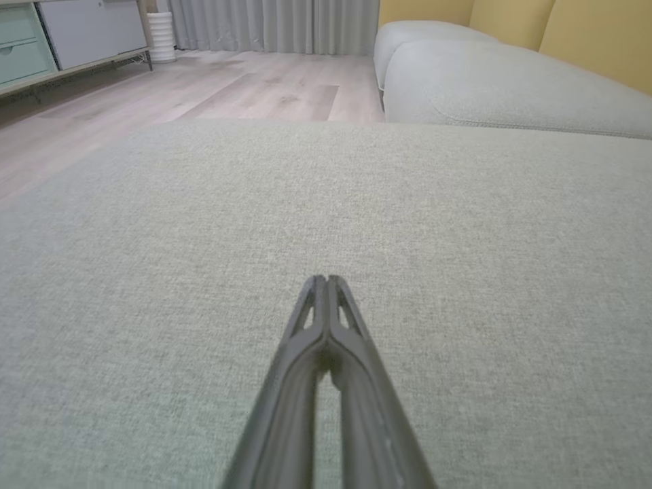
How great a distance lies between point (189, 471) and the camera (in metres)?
0.121

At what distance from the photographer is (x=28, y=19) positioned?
1533 mm

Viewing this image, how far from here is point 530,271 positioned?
0.189 meters

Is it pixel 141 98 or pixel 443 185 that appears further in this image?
pixel 141 98

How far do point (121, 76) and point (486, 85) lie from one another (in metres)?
2.655

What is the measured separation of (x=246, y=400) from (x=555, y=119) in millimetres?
678

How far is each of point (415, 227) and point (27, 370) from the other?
0.737 feet

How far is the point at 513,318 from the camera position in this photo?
0.545 ft

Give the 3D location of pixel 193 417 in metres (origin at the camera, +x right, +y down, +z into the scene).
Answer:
(-0.056, 0.073, 0.134)

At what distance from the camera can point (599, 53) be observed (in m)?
1.004

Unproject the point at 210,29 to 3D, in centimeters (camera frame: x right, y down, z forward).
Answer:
(-113.2, -211.9, 329.0)

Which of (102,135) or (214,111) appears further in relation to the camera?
(214,111)

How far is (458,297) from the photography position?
0.177 m

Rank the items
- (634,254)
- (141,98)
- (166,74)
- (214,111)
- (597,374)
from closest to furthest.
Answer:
(597,374) < (634,254) < (214,111) < (141,98) < (166,74)

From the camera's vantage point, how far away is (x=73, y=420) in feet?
0.435

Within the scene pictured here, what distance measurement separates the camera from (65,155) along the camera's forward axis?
125.2cm

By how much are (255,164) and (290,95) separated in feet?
6.219

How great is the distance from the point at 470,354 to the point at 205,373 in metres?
0.122

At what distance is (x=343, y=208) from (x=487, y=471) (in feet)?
0.559

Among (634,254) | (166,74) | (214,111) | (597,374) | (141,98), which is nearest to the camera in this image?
(597,374)

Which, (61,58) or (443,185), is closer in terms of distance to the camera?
(443,185)

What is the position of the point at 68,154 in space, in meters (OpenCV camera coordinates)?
(-0.985, -0.346, 1.250)

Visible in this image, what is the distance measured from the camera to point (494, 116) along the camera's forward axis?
585 millimetres
